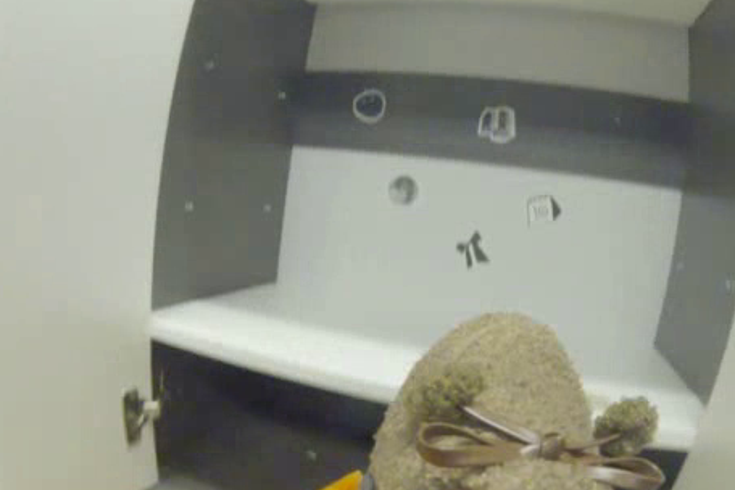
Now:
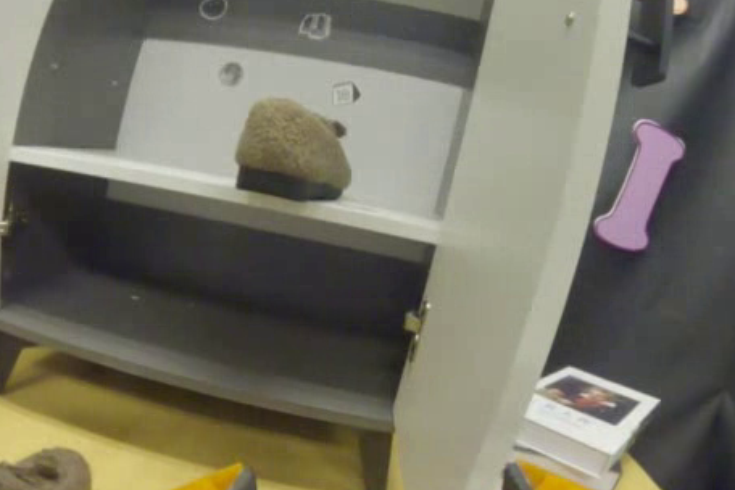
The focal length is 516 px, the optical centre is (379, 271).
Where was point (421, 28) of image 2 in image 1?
[622, 118]
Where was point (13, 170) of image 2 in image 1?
[157, 348]
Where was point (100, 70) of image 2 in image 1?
[247, 194]
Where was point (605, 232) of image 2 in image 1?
out of view
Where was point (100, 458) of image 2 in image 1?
out of view
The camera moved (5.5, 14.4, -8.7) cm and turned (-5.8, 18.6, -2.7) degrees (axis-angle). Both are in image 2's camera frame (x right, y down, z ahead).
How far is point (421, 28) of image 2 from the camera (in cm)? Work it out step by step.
Match in image 1: (622, 118)
Lens distortion: too large to triangulate
Depth by eye: about 66.0 cm
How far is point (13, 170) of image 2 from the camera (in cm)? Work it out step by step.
Match in image 1: (157, 348)
Lens distortion: too large to triangulate
Depth by eye: about 44.8 cm
